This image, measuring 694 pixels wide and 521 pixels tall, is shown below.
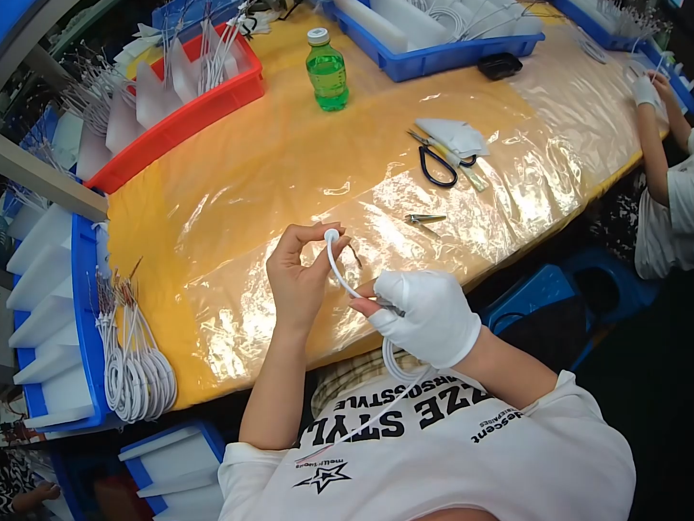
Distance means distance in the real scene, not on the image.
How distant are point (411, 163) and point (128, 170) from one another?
1.761 ft

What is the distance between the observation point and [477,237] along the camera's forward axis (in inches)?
15.31

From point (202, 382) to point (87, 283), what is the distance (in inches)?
11.05

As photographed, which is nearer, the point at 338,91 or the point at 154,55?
the point at 338,91

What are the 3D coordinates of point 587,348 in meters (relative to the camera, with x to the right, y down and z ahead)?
(0.642, 0.224, 0.563)

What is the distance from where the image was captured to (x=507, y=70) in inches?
18.06

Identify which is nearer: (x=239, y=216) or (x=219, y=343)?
(x=219, y=343)

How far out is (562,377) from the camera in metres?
0.261

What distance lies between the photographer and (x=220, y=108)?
46.9cm

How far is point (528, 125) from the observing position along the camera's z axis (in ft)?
1.391

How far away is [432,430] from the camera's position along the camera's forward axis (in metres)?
0.250

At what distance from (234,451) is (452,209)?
16.86 inches

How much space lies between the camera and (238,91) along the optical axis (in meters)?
0.448

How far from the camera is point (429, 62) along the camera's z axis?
0.434m

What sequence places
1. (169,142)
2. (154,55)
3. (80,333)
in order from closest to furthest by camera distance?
(80,333) < (169,142) < (154,55)

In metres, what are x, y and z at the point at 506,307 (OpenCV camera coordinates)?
(0.384, 0.110, 0.629)

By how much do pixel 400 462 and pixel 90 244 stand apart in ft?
2.090

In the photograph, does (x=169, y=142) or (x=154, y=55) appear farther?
(x=154, y=55)

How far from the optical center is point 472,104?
441mm

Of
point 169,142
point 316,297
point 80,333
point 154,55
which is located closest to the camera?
point 316,297

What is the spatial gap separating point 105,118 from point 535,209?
0.864 m

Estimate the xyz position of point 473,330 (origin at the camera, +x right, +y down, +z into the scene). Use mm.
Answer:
(114, 62, 244)

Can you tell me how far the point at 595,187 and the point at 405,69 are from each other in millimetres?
413
